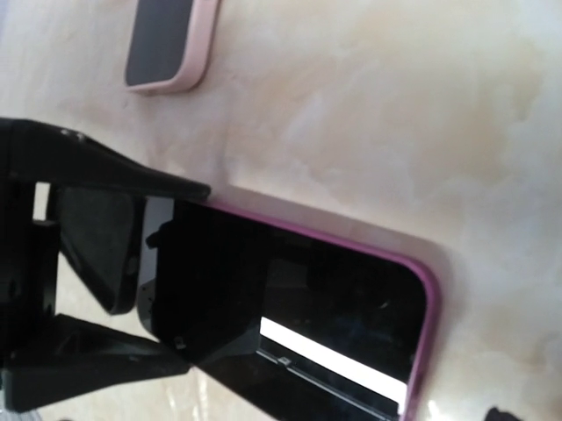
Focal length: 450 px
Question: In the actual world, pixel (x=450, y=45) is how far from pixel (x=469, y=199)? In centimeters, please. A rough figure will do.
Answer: 5 cm

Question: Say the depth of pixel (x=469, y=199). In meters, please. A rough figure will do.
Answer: 0.12 m

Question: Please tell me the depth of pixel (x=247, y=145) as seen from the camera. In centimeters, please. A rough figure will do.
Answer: 19 cm

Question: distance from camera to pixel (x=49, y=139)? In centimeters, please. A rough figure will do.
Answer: 15 cm

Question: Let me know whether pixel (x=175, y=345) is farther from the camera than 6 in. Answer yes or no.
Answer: yes

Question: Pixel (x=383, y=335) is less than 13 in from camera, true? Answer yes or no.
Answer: yes

